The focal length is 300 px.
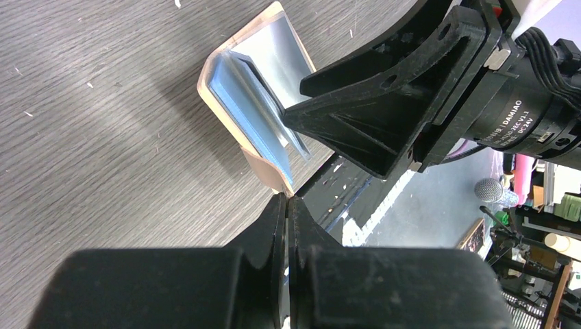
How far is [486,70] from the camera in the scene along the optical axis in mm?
132

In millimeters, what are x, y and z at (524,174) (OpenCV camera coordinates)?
(594, 23, 743)

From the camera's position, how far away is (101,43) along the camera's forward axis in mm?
178

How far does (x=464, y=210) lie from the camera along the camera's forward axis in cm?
61.3

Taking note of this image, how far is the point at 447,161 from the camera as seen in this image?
0.517 m

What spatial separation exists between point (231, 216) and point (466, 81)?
0.651ft

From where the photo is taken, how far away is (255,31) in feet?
0.779

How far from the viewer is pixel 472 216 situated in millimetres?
652

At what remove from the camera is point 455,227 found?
59.5cm

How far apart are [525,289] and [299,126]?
4173 millimetres

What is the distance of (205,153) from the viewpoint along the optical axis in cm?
23.2

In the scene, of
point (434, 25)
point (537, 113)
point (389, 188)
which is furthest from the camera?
point (389, 188)

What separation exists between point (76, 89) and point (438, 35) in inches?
7.87

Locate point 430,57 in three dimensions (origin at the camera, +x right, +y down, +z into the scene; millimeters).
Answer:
(63, -49, 133)

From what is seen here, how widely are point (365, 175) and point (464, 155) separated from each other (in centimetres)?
28.7

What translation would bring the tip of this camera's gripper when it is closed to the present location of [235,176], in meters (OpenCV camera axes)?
(-0.044, -0.009, 0.104)

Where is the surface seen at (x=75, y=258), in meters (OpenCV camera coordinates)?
(-0.025, 0.011, 0.034)

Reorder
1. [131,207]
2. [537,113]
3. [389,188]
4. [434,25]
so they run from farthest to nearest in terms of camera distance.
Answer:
[389,188] → [131,207] → [434,25] → [537,113]

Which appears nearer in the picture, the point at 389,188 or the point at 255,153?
the point at 255,153

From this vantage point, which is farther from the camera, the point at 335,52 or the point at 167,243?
the point at 335,52

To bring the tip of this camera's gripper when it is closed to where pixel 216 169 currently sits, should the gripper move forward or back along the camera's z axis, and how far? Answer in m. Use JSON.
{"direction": "forward", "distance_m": 0.092}

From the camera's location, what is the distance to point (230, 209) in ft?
0.837

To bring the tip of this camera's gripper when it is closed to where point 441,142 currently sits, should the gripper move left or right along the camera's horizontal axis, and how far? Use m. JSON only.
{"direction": "right", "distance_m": 0.089}

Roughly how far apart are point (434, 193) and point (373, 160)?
37.1cm

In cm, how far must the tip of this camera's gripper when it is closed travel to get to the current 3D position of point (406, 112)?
8.5

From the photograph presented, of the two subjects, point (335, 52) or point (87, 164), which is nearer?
point (87, 164)

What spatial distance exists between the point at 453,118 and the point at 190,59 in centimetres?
17.6
